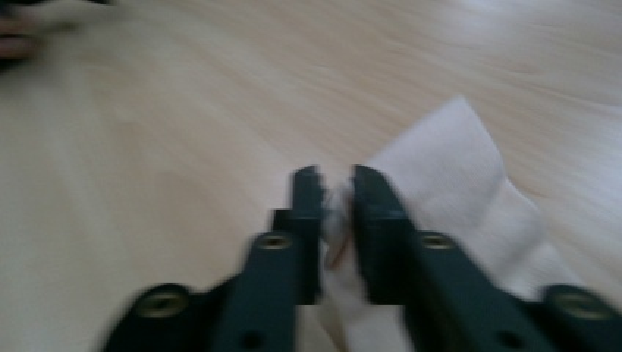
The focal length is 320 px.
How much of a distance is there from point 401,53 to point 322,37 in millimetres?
65

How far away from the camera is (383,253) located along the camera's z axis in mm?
72

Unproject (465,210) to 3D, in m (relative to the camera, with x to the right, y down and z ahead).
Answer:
(0.065, 0.015, 0.133)

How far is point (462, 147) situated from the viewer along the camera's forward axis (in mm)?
162

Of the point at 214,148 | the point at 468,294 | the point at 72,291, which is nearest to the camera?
the point at 468,294

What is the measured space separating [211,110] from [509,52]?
21.1 cm

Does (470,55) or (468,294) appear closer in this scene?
(468,294)

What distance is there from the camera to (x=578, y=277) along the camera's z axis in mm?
120

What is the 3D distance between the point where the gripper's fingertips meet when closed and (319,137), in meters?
0.080

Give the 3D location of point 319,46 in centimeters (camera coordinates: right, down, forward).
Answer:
(0.7, -10.1, 24.8)

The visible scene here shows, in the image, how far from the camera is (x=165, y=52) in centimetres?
26.1

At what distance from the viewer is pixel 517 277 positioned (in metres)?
0.109

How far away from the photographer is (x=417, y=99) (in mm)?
200

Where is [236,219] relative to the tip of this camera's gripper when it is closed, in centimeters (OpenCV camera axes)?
(-4.5, 1.5, 4.4)

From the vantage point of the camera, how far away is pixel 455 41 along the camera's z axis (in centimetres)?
23.7

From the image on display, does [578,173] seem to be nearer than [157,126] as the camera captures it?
Yes

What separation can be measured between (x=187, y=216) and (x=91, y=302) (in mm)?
53

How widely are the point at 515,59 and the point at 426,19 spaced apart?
0.258 ft

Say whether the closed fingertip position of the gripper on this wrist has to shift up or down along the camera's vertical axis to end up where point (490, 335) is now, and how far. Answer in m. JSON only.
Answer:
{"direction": "down", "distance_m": 0.016}

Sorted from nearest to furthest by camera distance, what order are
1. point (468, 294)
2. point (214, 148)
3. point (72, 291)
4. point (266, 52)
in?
point (468, 294), point (72, 291), point (214, 148), point (266, 52)

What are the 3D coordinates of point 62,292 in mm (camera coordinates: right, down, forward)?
(-110, 52, 140)

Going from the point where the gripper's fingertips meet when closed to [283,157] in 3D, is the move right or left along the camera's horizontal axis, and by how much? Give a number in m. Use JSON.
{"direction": "left", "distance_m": 0.024}

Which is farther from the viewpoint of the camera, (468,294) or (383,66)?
(383,66)

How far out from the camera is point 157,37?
27.7 cm

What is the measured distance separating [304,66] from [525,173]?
15.5cm

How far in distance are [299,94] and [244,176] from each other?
73mm

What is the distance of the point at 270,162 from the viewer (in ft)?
0.583
